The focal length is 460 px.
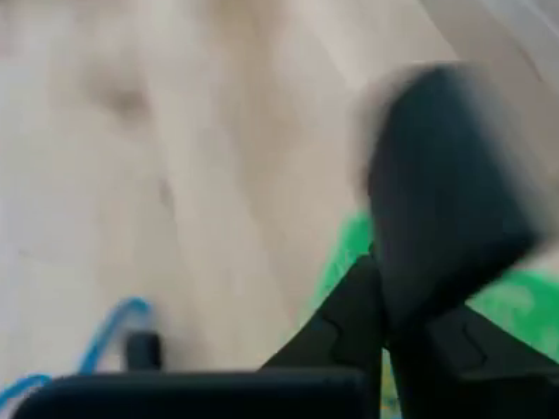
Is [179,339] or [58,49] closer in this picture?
[179,339]

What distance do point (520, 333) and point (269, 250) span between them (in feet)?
0.487

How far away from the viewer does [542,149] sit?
0.294 meters

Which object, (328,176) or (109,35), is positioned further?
(109,35)

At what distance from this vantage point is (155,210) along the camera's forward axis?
0.307 m

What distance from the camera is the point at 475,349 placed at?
61 mm

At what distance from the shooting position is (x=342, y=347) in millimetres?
63

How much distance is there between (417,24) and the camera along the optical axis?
1.198ft

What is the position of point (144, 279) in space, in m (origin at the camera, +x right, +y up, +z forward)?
(-0.078, -0.041, 0.284)

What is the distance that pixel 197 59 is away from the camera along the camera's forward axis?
0.371 metres

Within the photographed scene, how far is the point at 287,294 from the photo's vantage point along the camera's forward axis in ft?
0.880

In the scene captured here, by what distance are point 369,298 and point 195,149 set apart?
0.266 meters

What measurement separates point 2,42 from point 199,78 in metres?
0.174

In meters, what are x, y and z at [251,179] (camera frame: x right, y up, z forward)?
(-0.018, 0.020, 0.310)

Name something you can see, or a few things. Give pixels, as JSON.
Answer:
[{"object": "black clip", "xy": [437, 215]}]

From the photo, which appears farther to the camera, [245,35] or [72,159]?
[245,35]

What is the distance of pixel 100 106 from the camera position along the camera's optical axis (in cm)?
35.8

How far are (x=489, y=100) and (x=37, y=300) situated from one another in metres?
0.323
